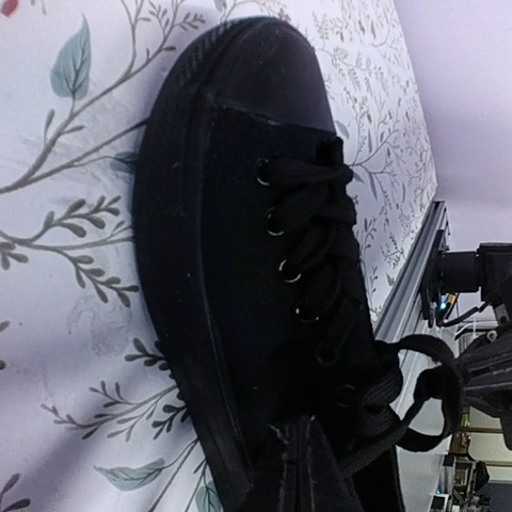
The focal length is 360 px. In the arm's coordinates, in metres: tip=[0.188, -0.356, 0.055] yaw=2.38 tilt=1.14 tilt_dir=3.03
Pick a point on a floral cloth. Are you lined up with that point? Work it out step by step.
Floral cloth: pixel (76, 424)
Going straight down, the gripper lands at: (231, 419)
Gap right in the image ≈ -0.041 m
Gap up in the image ≈ 0.000 m
Image right, in the arm's axes = (cos(yaw), sin(yaw)) = (cos(2.38), sin(2.38)) = (-0.724, 0.690)
Image up, in the arm's axes = (-sin(yaw), cos(yaw)) = (-0.690, -0.724)
Move = gap right × image right + gap up × image up = -0.041 × (-0.724, 0.690) + 0.000 × (-0.690, -0.724) = (0.030, -0.028) m
Target = tip + move = (0.188, -0.356) + (0.030, -0.028) = (0.218, -0.384) m
Distance to move = √(0.030² + (-0.028)²) = 0.041 m
Lined up (within 0.02 m)? 0.041 ≥ 0.02, so no
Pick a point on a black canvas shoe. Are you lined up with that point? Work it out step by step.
Black canvas shoe: pixel (246, 216)
Going straight down, the gripper lands at: (231, 419)
Gap right in the image ≈ -0.002 m
Gap up in the image ≈ 0.063 m
Image right, in the arm's axes = (cos(yaw), sin(yaw)) = (cos(2.38), sin(2.38)) = (-0.724, 0.690)
Image up, in the arm's axes = (-sin(yaw), cos(yaw)) = (-0.690, -0.724)
Move = gap right × image right + gap up × image up = -0.002 × (-0.724, 0.690) + 0.063 × (-0.690, -0.724) = (-0.042, -0.047) m
Target = tip + move = (0.188, -0.356) + (-0.042, -0.047) = (0.146, -0.403) m
Distance to move = √((-0.042)² + (-0.047)²) = 0.063 m
Lined up (within 0.02 m)? 0.063 ≥ 0.02, so no
